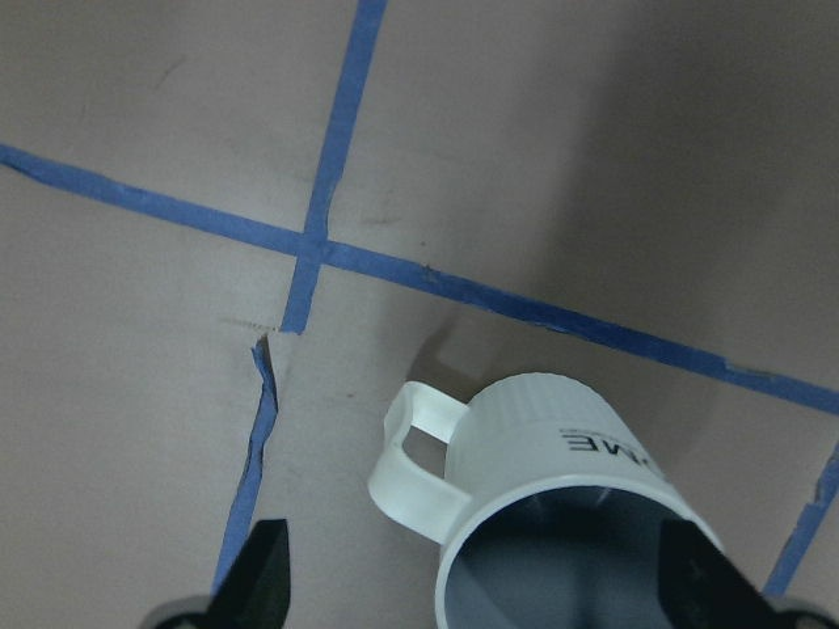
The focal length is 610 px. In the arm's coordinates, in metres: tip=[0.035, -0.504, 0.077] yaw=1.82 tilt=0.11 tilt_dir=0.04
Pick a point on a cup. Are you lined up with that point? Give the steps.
Cup: pixel (546, 510)
Where the gripper would land: (467, 505)
Error right in the picture ≈ 0.037 m
Error up in the picture ≈ -0.050 m
Picture right, in the arm's axes = (cos(yaw), sin(yaw)) = (cos(1.82), sin(1.82)) = (-0.247, 0.969)
Picture up, in the arm's axes = (-sin(yaw), cos(yaw)) = (-0.969, -0.247)
Move = error right × picture right + error up × picture up = 0.037 × (-0.247, 0.969) + (-0.050) × (-0.969, -0.247) = (0.039, 0.048) m
New position = tip + move = (0.035, -0.504) + (0.039, 0.048) = (0.074, -0.456) m
Length of the move = √(0.039² + 0.048²) = 0.062 m
Lined up (within 0.02 m)? 0.062 ≥ 0.02, so no
